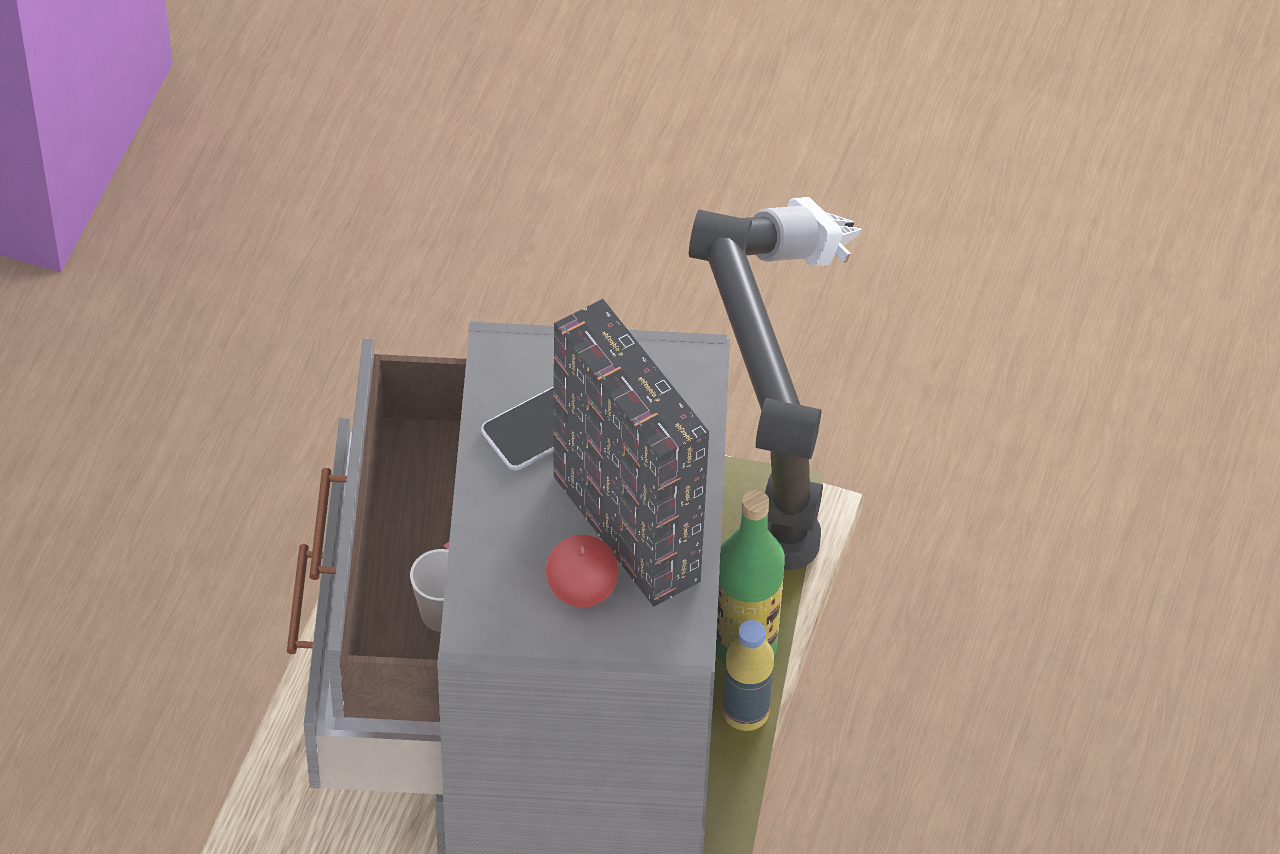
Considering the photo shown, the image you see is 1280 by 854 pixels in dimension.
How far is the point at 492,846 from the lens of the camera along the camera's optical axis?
4.433 meters

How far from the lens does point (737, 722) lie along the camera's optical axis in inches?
182.00

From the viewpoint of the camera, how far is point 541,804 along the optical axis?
171.31 inches

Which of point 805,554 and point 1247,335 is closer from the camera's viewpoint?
point 805,554

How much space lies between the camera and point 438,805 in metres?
4.402

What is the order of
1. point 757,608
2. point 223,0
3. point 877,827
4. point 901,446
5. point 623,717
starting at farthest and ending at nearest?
point 223,0, point 901,446, point 877,827, point 757,608, point 623,717

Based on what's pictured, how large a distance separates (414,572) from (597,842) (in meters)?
0.386

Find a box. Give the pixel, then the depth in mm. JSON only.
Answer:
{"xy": [629, 452], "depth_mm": 4016}

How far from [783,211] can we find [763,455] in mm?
1227

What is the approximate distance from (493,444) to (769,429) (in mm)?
341

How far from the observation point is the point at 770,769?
5576 mm

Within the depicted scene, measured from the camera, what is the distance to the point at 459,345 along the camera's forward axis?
19.671 feet

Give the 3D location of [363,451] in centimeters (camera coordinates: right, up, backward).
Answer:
(-30.1, -2.7, -432.7)

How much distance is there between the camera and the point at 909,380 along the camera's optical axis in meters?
5.973

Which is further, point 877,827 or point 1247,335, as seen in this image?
point 1247,335

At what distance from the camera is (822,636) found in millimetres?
5706

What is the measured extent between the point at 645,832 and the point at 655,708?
0.263m

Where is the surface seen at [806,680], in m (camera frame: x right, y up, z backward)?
(0.237, -0.361, -5.662)
